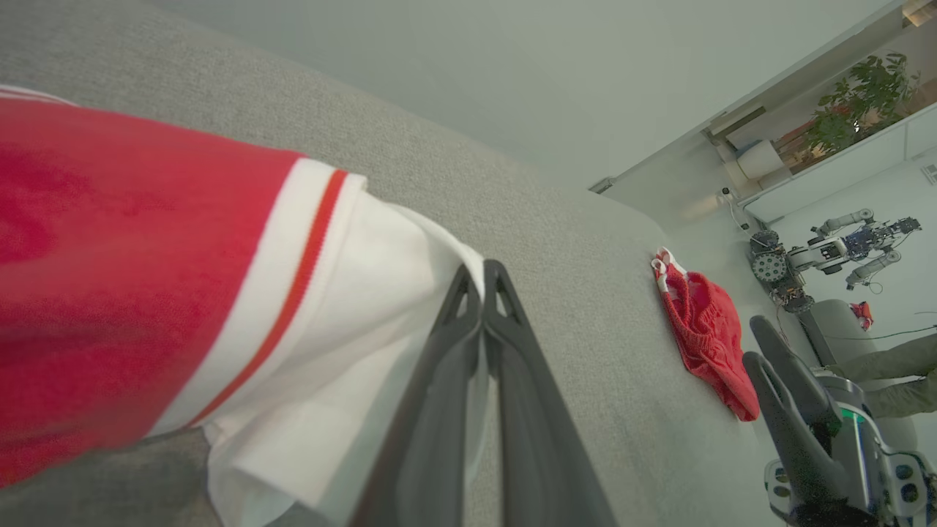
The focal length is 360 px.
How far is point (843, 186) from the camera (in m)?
2.87
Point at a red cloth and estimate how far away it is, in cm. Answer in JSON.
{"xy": [697, 302], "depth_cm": 38.5}
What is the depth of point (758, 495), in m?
0.36
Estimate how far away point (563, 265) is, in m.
0.29
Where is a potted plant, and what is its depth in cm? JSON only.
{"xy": [837, 121], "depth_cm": 358.5}
